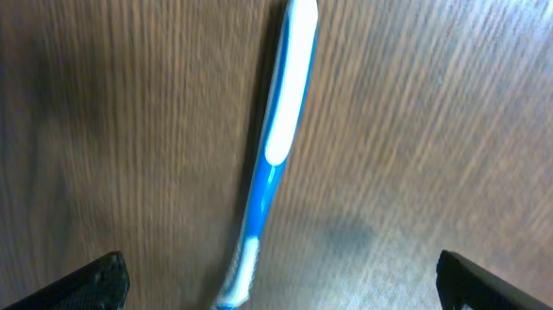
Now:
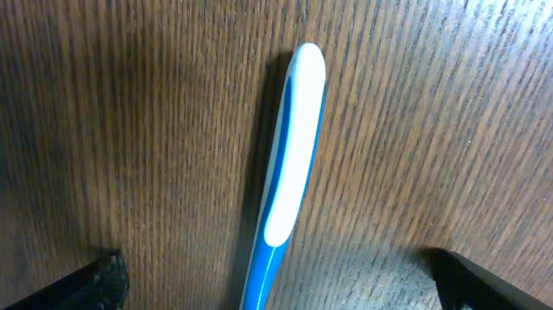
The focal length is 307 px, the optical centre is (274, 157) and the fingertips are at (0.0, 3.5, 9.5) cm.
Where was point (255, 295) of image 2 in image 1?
[256, 210]
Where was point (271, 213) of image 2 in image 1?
[272, 130]
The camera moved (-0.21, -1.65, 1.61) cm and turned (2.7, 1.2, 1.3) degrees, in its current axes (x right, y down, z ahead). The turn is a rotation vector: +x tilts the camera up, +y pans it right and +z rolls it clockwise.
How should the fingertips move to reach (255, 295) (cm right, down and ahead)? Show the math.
Same point in image 1: (256, 210)
Lens distortion: small
With the camera's turn undone = (256, 210) rotated by (-2.7, -1.2, -1.3) degrees = (251, 226)
Disparity in y = 226 - 295 = -69 px
Pixels from centre = 226 - 157 = 69 px
Depth = (focal length × move down - pixels from centre × move ahead) / disparity = (307 × (-1.65) - 69 × 1.61) / (-69) = (-506.55 - 111.09) / (-69) = -617.64 / (-69) = 9.0 cm
Right of the camera = (x - centre x) × depth / focal length = (255 - 274) × 9.0 / 307 = -0.6 cm
Down from the camera = (y - centre y) × depth / focal length = (295 - 157) × 9.0 / 307 = 4.0 cm
From the fingertips = (right, down, depth) - fingertips = (-0.6, 4.0, 9.0) - (0.0, 3.5, 9.5) = (-0.6, 0.5, -0.5) cm
Would the fingertips close on that exact spot? yes
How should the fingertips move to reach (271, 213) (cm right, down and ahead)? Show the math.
Same point in image 1: (272, 130)
Lens distortion: small
With the camera's turn undone = (272, 130) rotated by (-2.7, -1.2, -1.3) degrees = (265, 145)
Disparity in y = 145 - 213 = -68 px
Pixels from centre = 145 - 157 = -12 px
Depth = (focal length × move down - pixels from centre × move ahead) / disparity = (307 × (-1.65) - (-12) × 1.61) / (-68) = (-506.55 - (-19.32)) / (-68) = -487.23 / (-68) = 7.2 cm
Right of the camera = (x - centre x) × depth / focal length = (271 - 274) × 7.2 / 307 = -0.1 cm
Down from the camera = (y - centre y) × depth / focal length = (213 - 157) × 7.2 / 307 = 1.3 cm
From the fingertips = (right, down, depth) - fingertips = (-0.1, 1.3, 7.2) - (0.0, 3.5, 9.5) = (-0.1, -2.2, -2.3) cm
Would the fingertips close on that exact spot? no
